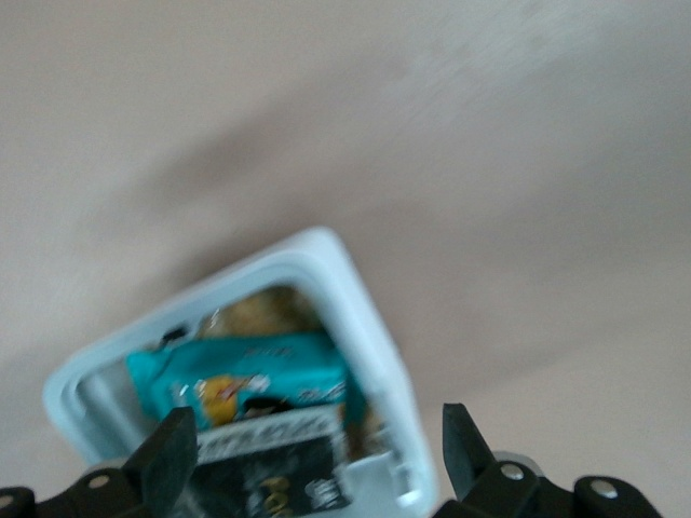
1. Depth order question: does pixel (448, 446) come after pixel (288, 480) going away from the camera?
no
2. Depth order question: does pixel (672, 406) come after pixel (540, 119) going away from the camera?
yes
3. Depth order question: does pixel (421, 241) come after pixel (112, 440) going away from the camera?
yes
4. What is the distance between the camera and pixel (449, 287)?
about 29.9 cm
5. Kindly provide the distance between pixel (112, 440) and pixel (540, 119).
about 31.3 cm
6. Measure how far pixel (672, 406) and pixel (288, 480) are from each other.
about 29.8 cm
